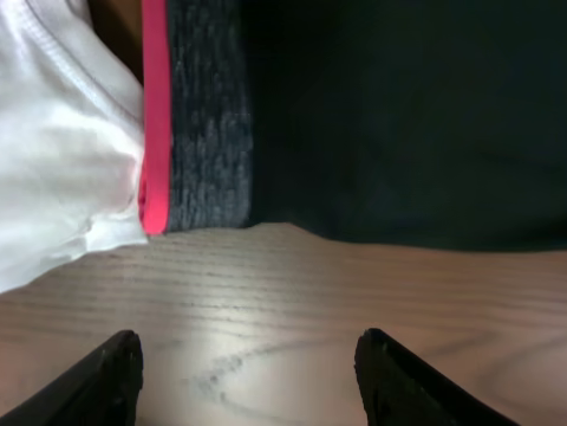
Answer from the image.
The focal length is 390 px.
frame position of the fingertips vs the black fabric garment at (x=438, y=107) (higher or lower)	lower
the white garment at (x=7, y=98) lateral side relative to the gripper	left
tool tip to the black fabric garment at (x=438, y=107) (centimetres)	18
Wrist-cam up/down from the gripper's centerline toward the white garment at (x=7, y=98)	up
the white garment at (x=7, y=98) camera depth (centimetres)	14
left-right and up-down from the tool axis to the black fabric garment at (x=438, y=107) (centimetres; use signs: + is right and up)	[11, 3]
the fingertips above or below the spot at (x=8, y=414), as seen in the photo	above
